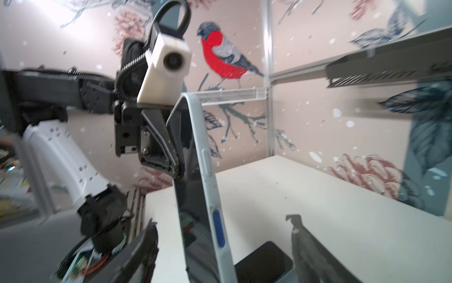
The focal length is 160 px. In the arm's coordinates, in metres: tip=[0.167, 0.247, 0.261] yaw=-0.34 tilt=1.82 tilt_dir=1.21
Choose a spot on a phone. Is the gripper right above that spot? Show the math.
Phone: at (209, 262)
Spot straight below the gripper: (225, 253)
Error right in the picture ≈ -0.012 m
Error up in the picture ≈ 0.011 m (as if seen from straight overhead; perspective puts the point's pixel below the landing spot)
Picture right, in the arm's axes = (cos(yaw), sin(yaw)) = (cos(-0.34), sin(-0.34)) = (0.943, -0.333)
Picture up, in the arm's axes = (-sin(yaw), cos(yaw)) = (0.333, 0.943)
Move = error right × picture right + error up × picture up = -0.012 × (0.943, -0.333) + 0.011 × (0.333, 0.943) = (-0.008, 0.014) m
Target = tip + move = (0.167, 0.247) + (-0.008, 0.014) = (0.159, 0.261) m
Length of the move = √((-0.008)² + 0.014²) = 0.016 m
Lined up (within 0.02 m)? 0.016 < 0.02, so yes
